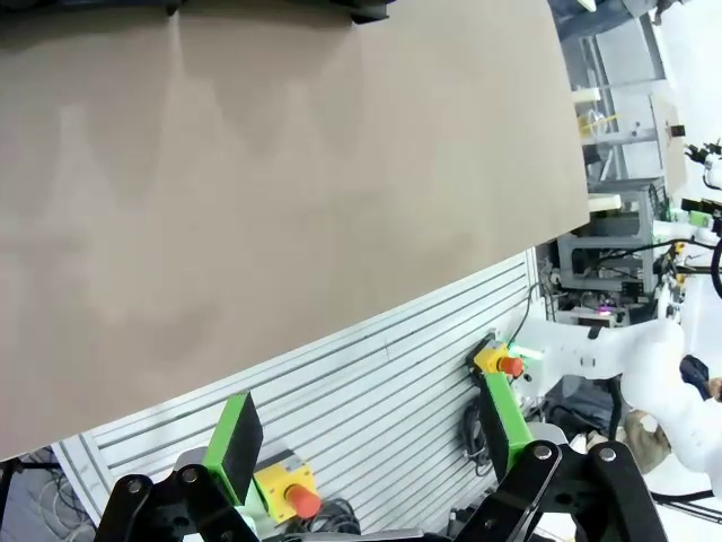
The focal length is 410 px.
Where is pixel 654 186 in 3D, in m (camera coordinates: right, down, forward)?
(1.842, -0.575, 2.095)

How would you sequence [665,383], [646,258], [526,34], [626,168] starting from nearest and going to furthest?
[665,383] < [526,34] < [646,258] < [626,168]

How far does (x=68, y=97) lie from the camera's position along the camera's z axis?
258 mm

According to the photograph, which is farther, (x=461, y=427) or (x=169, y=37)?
(x=461, y=427)

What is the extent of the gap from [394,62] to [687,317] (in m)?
2.74

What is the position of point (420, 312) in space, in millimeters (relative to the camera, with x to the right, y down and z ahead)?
(100, 62, 727)

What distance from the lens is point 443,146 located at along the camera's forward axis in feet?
1.78

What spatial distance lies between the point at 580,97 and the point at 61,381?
4.762ft

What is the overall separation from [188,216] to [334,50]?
0.25 metres

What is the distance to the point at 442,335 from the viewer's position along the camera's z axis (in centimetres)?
76.8

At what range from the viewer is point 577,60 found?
3093 mm

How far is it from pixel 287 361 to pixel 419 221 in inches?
10.49

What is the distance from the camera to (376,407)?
67.6cm

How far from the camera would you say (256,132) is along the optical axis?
0.38 meters

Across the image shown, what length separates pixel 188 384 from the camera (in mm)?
346

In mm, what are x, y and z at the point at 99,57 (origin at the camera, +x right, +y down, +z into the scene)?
(-233, -194, 269)

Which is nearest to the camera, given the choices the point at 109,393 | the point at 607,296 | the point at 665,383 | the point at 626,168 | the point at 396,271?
the point at 109,393

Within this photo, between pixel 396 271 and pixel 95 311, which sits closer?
pixel 95 311

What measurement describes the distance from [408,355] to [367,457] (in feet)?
0.65

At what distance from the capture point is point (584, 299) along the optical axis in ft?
8.50

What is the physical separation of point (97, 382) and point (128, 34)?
31.1cm

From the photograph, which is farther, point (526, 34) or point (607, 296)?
point (607, 296)

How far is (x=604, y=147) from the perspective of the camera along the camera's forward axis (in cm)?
242.5
